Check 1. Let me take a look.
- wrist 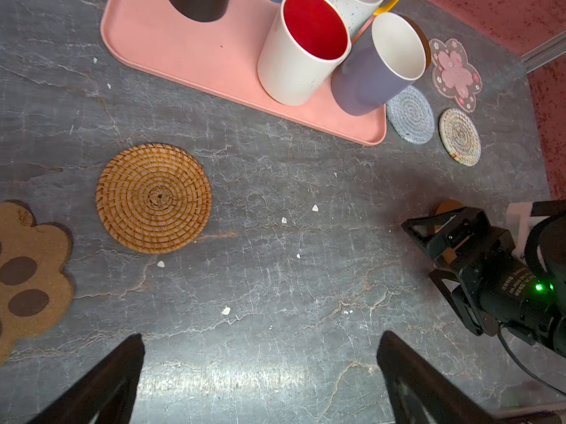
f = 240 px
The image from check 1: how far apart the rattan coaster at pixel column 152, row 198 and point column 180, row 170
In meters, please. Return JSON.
{"answer_m": 0.039}
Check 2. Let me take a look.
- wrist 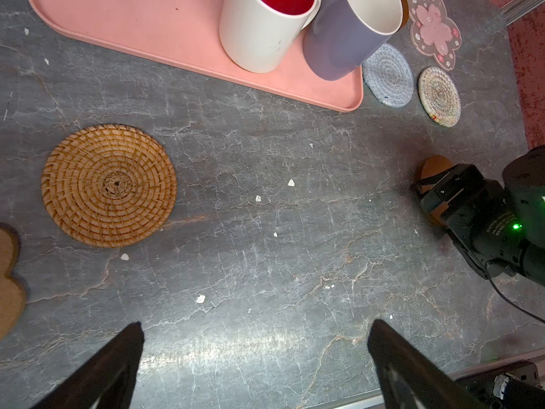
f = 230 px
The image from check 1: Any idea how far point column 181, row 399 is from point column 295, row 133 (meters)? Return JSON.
{"answer_m": 0.304}
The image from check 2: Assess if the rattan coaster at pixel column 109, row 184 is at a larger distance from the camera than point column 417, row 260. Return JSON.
{"answer": false}
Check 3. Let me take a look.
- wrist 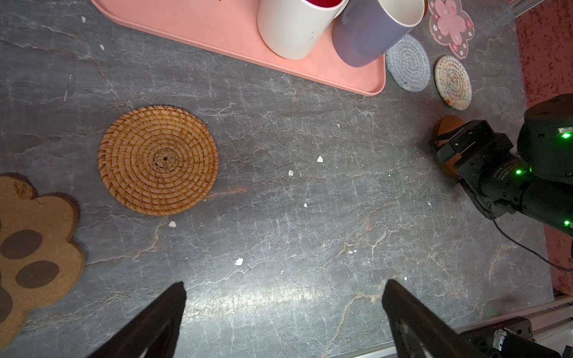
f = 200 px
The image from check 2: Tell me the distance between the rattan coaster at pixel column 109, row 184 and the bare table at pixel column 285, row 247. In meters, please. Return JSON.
{"answer_m": 0.190}
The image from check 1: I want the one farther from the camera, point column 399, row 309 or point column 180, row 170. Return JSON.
{"answer": "point column 399, row 309"}
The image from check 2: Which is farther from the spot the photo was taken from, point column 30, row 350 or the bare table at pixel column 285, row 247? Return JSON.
{"answer": "bare table at pixel column 285, row 247"}
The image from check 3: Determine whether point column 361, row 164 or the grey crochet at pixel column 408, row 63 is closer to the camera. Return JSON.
{"answer": "point column 361, row 164"}
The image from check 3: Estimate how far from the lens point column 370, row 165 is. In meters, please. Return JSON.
{"answer_m": 0.310}
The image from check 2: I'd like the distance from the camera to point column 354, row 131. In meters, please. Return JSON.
{"answer_m": 0.343}
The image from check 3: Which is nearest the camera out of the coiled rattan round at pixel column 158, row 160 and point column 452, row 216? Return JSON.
{"answer": "coiled rattan round at pixel column 158, row 160"}
